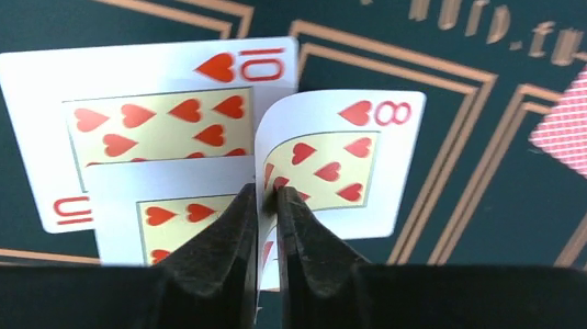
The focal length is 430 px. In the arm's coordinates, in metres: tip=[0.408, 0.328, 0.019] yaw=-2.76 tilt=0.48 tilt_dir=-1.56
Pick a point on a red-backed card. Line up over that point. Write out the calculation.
Red-backed card: pixel (585, 132)
Spot straight below the gripper: (267, 187)
Gap right in the picture ≈ 0.133 m
Gap up in the picture ≈ 0.010 m
Picture right, in the arm's axes = (cos(yaw), sin(yaw)) = (cos(-2.76), sin(-2.76)) = (-0.928, -0.372)
Picture up, in the arm's axes = (-sin(yaw), cos(yaw)) = (0.372, -0.928)
Move = gap right × picture right + gap up × picture up = 0.133 × (-0.928, -0.372) + 0.010 × (0.372, -0.928) = (-0.120, -0.059) m
New position = tip + move = (0.408, 0.328) + (-0.120, -0.059) = (0.288, 0.269) m
Length of the move = √((-0.120)² + (-0.059)²) = 0.134 m
Already lined up (within 0.02 m)? 0.134 ≥ 0.02, so no
